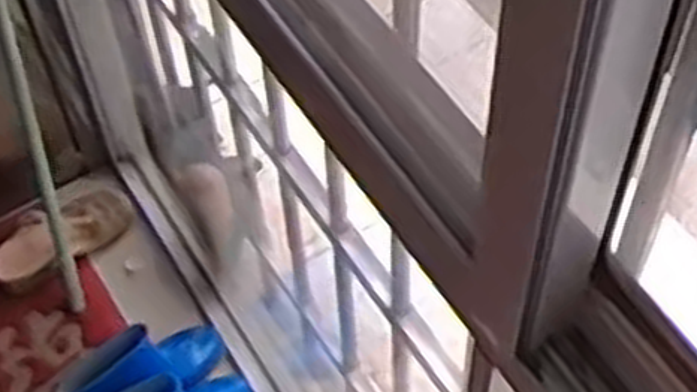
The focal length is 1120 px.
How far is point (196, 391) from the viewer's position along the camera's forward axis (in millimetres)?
1523

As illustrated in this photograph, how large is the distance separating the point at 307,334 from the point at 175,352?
7.26 inches

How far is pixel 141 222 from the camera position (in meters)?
1.718

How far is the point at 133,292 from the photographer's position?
166.7 cm

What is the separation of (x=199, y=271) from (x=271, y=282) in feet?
0.404

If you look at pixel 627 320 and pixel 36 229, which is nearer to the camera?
pixel 627 320

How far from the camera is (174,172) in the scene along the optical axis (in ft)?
5.394

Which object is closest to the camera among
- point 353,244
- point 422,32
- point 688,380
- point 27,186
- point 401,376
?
point 688,380

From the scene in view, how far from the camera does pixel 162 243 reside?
168.7 cm

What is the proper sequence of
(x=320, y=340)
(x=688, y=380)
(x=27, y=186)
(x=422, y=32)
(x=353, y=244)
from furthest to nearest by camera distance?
(x=27, y=186) → (x=320, y=340) → (x=353, y=244) → (x=422, y=32) → (x=688, y=380)

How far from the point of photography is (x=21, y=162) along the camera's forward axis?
68.10 inches

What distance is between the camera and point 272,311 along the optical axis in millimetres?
1599

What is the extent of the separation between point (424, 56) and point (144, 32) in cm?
80.6

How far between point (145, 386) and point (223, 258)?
0.252m

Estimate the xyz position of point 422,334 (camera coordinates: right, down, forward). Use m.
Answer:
(0.074, 0.139, 1.126)

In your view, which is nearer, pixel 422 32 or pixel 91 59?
pixel 422 32

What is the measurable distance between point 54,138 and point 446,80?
3.586 feet

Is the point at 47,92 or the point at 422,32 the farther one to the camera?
the point at 47,92

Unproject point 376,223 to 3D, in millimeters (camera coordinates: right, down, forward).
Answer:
(28, 28, 1144)

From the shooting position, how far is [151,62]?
5.038 ft

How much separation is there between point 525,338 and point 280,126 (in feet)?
2.153

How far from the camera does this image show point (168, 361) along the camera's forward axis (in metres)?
1.491

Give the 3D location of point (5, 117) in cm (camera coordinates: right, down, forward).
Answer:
(-53.3, -12.2, 174.0)
